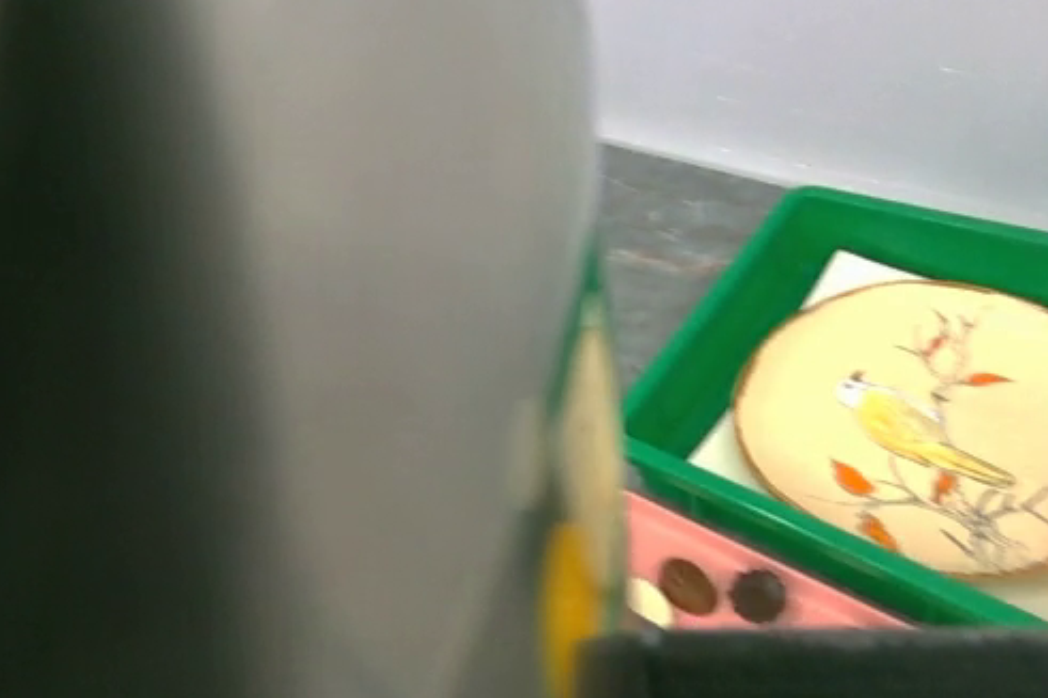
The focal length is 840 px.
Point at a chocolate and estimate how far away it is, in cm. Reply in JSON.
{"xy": [686, 583], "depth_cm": 46.5}
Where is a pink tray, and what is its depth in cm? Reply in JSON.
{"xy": [662, 534], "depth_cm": 49.4}
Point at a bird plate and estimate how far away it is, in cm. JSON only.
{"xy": [927, 417], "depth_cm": 46.8}
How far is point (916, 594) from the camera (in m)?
0.379
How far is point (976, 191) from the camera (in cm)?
57.6
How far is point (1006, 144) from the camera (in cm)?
53.9
